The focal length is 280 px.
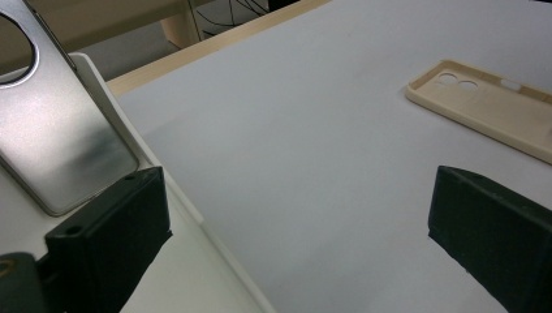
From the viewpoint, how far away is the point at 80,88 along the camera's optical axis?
0.224 metres

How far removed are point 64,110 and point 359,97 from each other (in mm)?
275

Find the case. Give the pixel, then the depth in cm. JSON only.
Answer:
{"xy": [488, 111], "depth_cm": 27.1}

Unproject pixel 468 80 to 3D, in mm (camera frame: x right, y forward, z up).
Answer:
(210, 307, 84)

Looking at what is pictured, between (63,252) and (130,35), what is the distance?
264.7cm

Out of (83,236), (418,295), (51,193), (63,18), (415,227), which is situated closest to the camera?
(83,236)

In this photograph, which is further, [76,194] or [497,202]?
[76,194]

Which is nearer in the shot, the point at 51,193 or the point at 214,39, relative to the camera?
the point at 51,193

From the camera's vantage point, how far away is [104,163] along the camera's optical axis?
0.784 ft

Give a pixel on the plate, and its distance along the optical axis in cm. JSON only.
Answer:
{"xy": [59, 131], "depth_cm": 21.9}

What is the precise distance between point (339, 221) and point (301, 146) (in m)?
0.084

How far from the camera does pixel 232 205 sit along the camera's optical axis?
22.8 centimetres

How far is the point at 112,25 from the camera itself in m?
1.400

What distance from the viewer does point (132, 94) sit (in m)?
0.358

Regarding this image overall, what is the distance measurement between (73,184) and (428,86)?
1.168 feet

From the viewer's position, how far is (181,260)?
199 mm

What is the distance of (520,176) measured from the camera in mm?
218

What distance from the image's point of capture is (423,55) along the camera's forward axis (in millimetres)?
354

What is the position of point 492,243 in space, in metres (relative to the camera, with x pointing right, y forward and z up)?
(0.054, 0.070, -0.022)
